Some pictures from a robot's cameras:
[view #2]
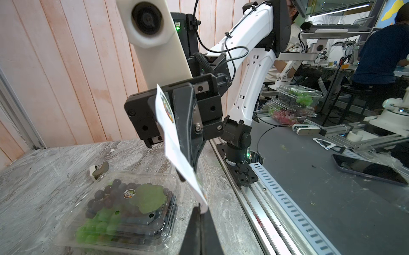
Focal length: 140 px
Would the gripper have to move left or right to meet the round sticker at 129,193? Left
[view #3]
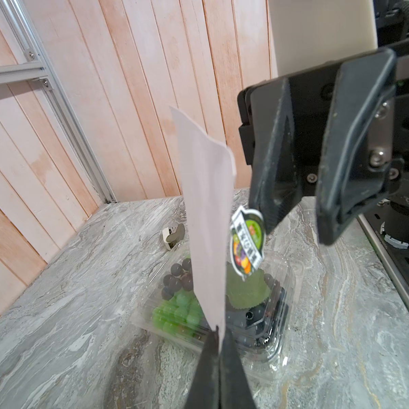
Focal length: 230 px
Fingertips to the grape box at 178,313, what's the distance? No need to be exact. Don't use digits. Two hundred thirty-three millimetres
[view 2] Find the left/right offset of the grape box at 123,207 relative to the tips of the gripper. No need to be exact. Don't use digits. Left: one hundred fifty-one millimetres
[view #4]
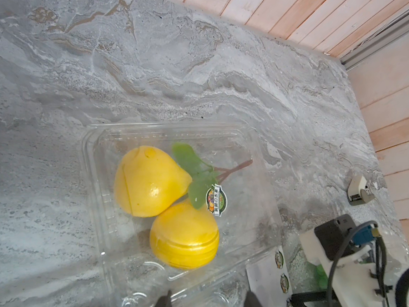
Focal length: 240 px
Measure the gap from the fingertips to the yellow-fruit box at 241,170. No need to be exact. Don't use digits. Two hundred forty millimetres
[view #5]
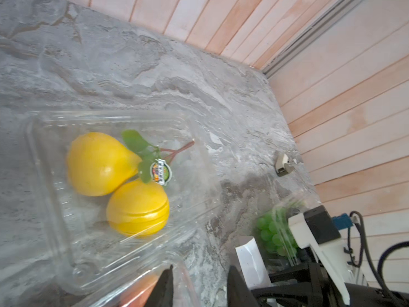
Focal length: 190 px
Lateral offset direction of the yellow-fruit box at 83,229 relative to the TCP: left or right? Left
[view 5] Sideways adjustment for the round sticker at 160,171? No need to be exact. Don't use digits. Left: thirty-seven millimetres
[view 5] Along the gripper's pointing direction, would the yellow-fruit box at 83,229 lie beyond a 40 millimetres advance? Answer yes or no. Yes
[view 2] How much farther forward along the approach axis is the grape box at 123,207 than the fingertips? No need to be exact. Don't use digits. One hundred twenty-five millimetres
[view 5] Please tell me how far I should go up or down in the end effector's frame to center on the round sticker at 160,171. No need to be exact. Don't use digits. Up: six millimetres
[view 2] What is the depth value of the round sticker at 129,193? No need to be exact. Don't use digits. Three hundred two millimetres
